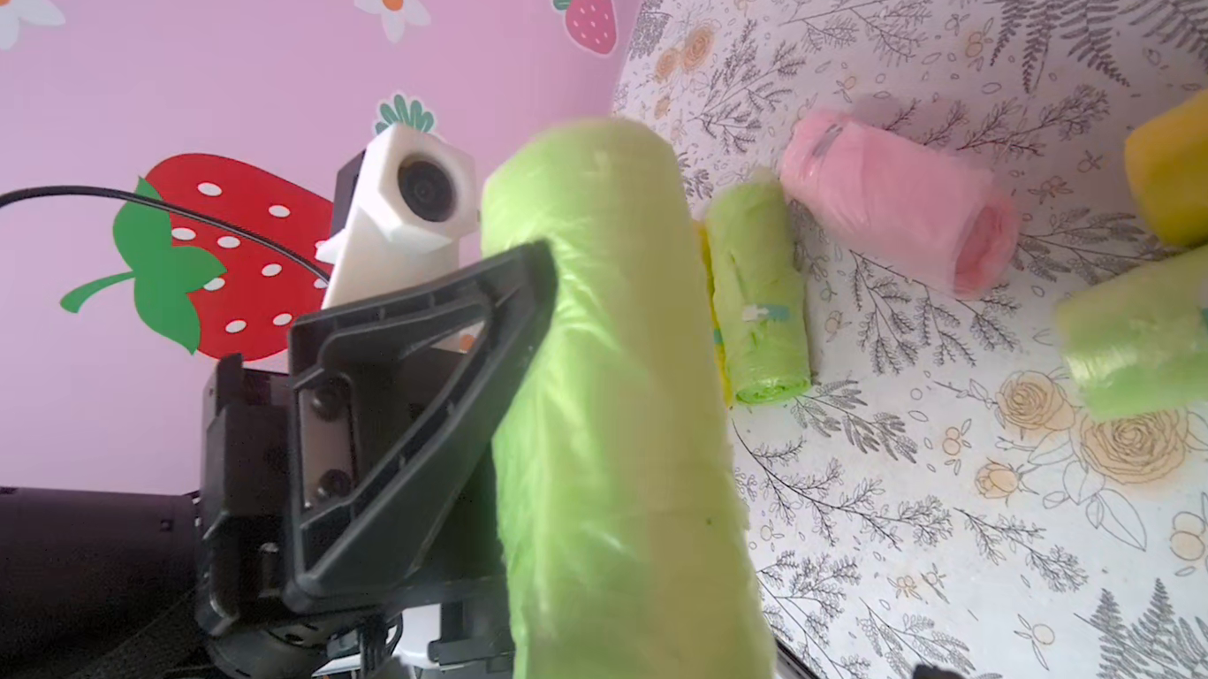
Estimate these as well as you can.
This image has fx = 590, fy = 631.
Input: Starting from the middle of the photo, should the arm slide right or left to avoid the pink roll?
Output: Left
Input: Suppose a robot drags the pink roll a little to the right. Relative to the image, is that away from the centre or toward the centre?
Output: Away from the centre
